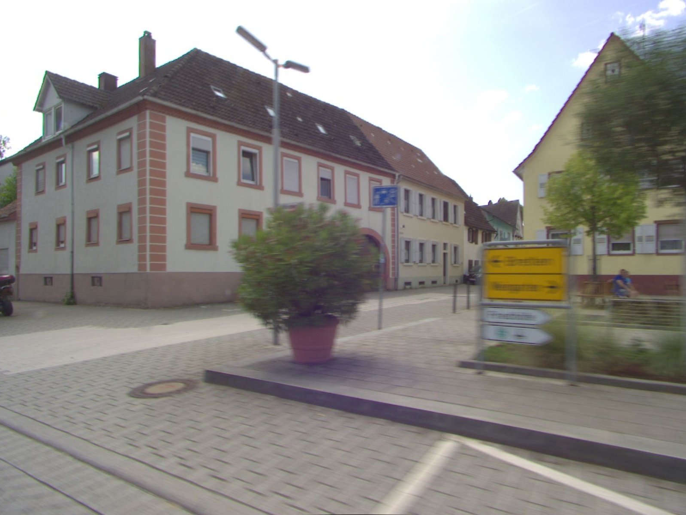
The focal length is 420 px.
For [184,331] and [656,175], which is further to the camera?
[184,331]

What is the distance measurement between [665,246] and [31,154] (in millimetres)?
31547

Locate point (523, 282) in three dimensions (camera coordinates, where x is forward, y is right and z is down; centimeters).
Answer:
(473, 207, 27)

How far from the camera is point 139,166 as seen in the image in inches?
617

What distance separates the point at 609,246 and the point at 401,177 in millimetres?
11849

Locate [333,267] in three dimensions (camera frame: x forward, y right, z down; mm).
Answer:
(5188, -109, 117)

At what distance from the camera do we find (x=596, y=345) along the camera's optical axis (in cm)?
515

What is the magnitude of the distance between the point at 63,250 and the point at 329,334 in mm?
18725

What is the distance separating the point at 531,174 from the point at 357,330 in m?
17.9

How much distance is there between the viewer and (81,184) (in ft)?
60.8

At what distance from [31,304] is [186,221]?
27.4 feet

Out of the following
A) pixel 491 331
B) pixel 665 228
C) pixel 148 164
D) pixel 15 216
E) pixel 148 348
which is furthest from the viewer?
pixel 15 216

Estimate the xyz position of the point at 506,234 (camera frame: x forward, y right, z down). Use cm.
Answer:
(5271, 2073, -278)

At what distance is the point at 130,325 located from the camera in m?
11.3

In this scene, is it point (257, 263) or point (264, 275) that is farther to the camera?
point (257, 263)

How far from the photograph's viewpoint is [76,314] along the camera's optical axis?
13720mm

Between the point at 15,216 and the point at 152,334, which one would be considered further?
the point at 15,216

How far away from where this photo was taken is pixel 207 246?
55.0 feet

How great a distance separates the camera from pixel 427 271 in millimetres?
29292

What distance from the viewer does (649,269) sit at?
19.9 metres

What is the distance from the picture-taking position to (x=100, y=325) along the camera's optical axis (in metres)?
11.3

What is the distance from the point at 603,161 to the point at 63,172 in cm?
2205

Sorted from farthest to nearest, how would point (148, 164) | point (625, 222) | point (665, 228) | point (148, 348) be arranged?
point (665, 228) > point (148, 164) > point (625, 222) > point (148, 348)
